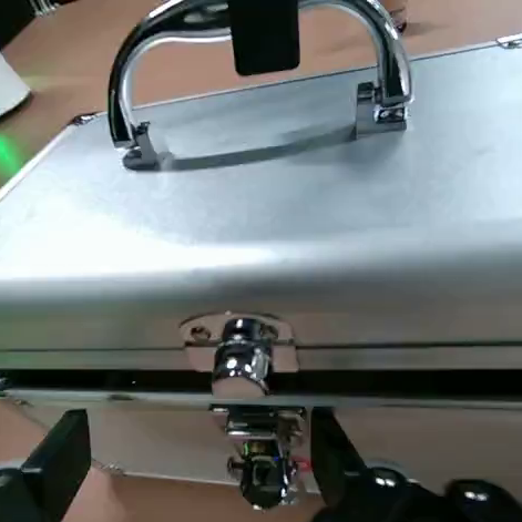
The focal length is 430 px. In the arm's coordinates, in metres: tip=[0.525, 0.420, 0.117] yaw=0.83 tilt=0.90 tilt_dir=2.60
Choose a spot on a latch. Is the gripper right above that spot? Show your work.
Latch: at (245, 357)
Spot straight below the gripper: (202, 418)
Error right in the picture ≈ 0.027 m
Error up in the picture ≈ -0.007 m, after correcting for the viewing angle (in raw pixels, the point is above the landing spot)
Picture right, in the arm's axes = (cos(yaw), sin(yaw)) = (cos(0.83), sin(0.83)) = (0.675, 0.738)
Picture up, in the arm's axes = (-sin(yaw), cos(yaw)) = (-0.738, 0.675)
Move = error right · picture right + error up · picture up = 0.027 · (0.675, 0.738) + (-0.007) · (-0.738, 0.675) = (0.023, 0.015) m
Goal = tip + move = (0.525, 0.420) + (0.023, 0.015) = (0.548, 0.435) m
Distance to move = √(0.023² + 0.015²) = 0.027 m
Lined up (within 0.02 m)? 0.027 ≥ 0.02, so no
